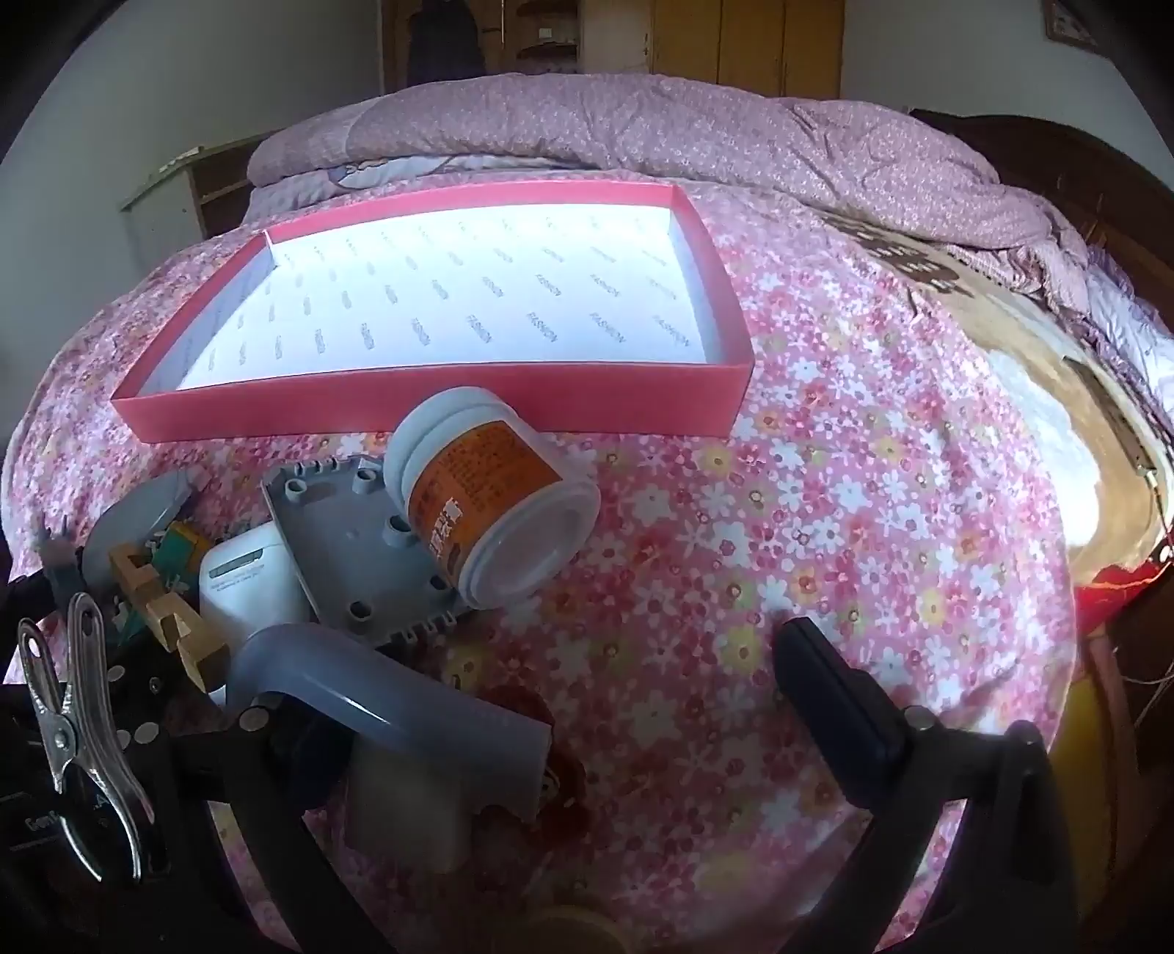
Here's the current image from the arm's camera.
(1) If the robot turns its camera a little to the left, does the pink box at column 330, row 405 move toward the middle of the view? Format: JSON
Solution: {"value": "yes"}
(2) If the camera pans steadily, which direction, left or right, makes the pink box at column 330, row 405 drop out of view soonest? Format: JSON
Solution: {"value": "right"}
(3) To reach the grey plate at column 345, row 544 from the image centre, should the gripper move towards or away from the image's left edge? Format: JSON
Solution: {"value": "towards"}
